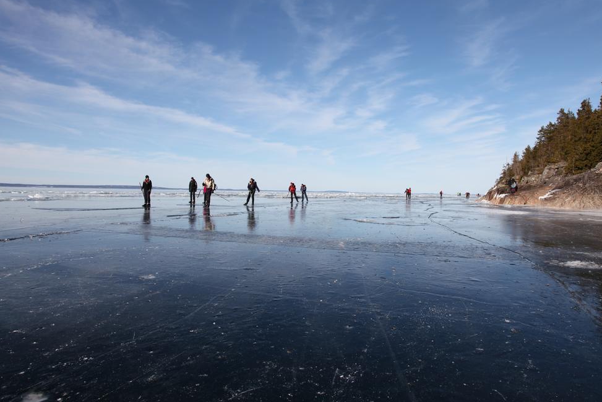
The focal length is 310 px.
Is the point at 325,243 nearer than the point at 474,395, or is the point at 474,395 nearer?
the point at 474,395

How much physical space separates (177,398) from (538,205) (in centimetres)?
3774

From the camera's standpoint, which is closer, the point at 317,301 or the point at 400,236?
the point at 317,301

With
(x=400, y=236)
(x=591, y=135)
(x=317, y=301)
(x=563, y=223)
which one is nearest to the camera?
(x=317, y=301)

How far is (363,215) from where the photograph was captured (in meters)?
18.0

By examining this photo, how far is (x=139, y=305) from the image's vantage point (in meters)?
3.73

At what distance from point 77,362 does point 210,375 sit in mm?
1129

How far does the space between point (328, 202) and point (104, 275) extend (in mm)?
34161

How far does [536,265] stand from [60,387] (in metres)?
7.10

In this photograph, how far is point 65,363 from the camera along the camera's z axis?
2515 millimetres

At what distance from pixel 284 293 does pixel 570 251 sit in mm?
7212

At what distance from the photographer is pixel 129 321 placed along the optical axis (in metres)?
3.29

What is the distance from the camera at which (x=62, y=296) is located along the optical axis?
158 inches

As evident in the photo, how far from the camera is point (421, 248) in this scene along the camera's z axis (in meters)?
7.50

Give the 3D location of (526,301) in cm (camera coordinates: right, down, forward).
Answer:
(282, 126, 389)

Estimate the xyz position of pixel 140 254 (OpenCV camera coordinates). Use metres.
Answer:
(-3.29, 1.10, 6.54)

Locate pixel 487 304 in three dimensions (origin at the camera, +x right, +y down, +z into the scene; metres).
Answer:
(2.27, 1.26, 3.80)

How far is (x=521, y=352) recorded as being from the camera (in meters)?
2.67

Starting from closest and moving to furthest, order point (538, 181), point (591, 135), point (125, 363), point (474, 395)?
point (474, 395) < point (125, 363) < point (591, 135) < point (538, 181)

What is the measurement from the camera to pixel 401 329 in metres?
3.09

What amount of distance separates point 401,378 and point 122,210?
1937 centimetres

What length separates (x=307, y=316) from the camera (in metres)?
3.44

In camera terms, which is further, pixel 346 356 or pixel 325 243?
pixel 325 243
